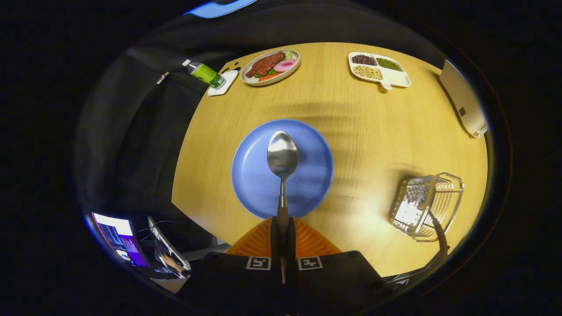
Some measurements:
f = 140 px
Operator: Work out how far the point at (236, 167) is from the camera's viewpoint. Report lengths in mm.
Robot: About 283 millimetres
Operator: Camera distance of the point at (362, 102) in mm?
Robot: About 241 millimetres
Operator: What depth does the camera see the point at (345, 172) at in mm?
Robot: About 227 millimetres
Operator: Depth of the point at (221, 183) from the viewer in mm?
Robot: About 324 millimetres
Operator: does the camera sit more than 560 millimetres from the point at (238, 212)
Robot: No
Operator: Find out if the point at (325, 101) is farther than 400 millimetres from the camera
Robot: No
